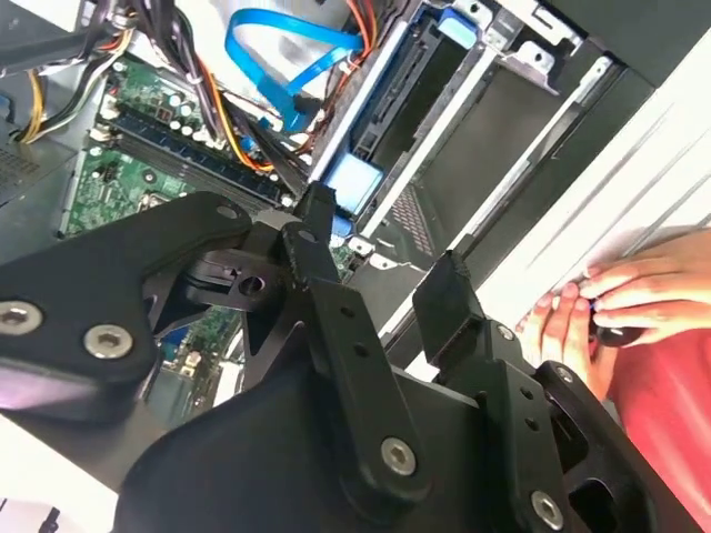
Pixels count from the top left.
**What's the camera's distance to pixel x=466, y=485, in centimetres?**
I'd say 7.4 cm.

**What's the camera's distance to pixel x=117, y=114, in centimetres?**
I'd say 31.9 cm.

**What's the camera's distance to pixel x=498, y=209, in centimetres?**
I'd say 21.6 cm.

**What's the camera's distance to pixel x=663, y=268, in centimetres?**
I'd say 39.3 cm.

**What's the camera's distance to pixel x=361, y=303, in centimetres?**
I'd say 9.4 cm.

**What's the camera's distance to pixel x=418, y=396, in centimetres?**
I'd say 8.9 cm.

